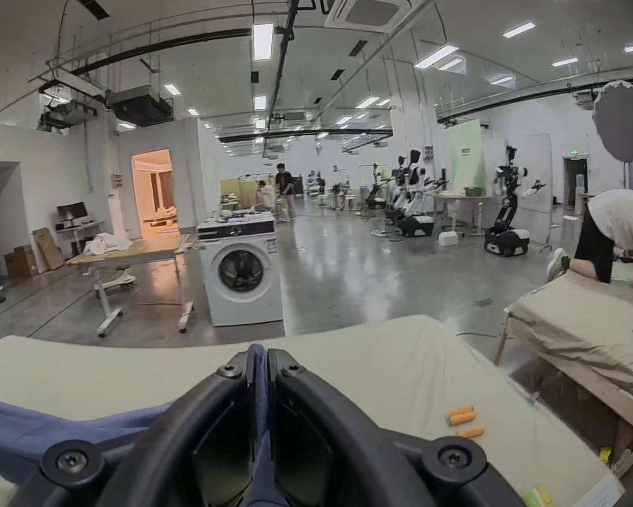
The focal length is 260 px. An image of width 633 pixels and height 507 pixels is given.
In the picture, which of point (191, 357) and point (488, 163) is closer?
point (191, 357)

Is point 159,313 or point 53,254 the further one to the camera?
point 53,254

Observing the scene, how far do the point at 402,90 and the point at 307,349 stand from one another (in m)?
7.344

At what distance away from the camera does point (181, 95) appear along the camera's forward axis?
23.546ft

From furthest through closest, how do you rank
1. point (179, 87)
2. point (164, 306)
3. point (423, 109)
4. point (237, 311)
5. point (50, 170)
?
point (179, 87), point (423, 109), point (50, 170), point (164, 306), point (237, 311)

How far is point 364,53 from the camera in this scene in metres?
6.838

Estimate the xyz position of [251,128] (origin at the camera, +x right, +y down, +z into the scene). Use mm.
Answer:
(-2022, -4156, 7856)

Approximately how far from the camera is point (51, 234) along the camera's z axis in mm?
3538

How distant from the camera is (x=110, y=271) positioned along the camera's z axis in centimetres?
354.7

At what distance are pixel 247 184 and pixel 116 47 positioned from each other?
17.660 ft

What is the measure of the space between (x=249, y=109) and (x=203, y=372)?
30.163 ft

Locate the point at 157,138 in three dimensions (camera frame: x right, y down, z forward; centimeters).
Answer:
(-404.8, -301.6, 553.6)

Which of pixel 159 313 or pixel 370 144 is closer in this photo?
pixel 159 313

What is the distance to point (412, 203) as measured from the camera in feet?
15.344

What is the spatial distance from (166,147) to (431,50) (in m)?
8.301

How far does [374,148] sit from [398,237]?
14.903 ft

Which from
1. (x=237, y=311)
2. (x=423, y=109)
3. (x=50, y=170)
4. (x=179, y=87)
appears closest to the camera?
(x=237, y=311)

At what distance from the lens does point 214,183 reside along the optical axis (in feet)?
23.069

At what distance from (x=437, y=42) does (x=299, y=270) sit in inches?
320.70

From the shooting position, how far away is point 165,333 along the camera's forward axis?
1870 millimetres

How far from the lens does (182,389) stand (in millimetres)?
629

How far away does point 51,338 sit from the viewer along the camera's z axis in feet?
4.872

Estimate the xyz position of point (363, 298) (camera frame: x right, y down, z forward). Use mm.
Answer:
(465, 436, 2524)
